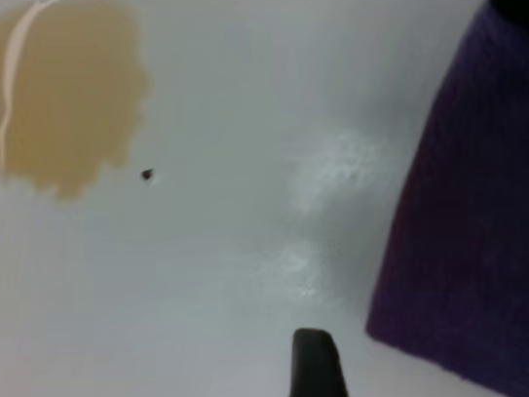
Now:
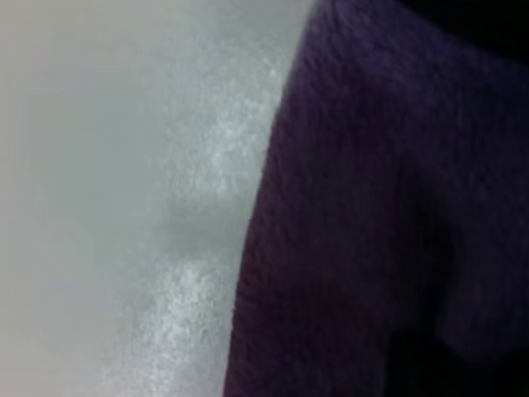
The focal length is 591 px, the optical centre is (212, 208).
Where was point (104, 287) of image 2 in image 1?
[276, 223]
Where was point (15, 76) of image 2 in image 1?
[230, 85]
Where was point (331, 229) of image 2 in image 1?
[435, 173]
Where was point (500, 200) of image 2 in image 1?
out of view
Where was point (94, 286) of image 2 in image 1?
[269, 223]
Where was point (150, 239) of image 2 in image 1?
[309, 189]
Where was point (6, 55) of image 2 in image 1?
[226, 72]
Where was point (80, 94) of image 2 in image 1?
[269, 95]
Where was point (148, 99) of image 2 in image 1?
[312, 96]
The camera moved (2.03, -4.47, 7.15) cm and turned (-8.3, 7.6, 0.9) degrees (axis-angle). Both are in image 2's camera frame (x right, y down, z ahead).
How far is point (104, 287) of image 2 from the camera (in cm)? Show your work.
Match in image 1: (276, 223)
Lens distortion: small
Without the rotation = (276, 223) rotated by (8.3, -7.6, -0.9) degrees = (197, 137)
Disparity in y = 137 − 287 = -150 px
Pixels from centre = 137 − 208 = -71 px
Depth = (focal length × move down − pixels from centre × move ahead) / disparity = (591 × (-4.47) − (-71) × 7.15) / (-150) = (-2641.77 − (-507.65)) / (-150) = -2134.12 / (-150) = 14.2 cm
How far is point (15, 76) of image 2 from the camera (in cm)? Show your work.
Match in image 1: (230, 85)
Lens distortion: small
Without the rotation = (230, 85) rotated by (8.3, -7.6, -0.9) degrees = (148, -8)
Disparity in x = 148 − 15 = 133 px
Pixels from centre = 148 − 212 = -64 px
Depth = (focal length × move right − pixels from centre × move ahead) / disparity = (591 × 2.03 − (-64) × 7.15) / 133 = (1199.73 − (-457.6)) / 133 = 1657.33 / 133 = 12.5 cm
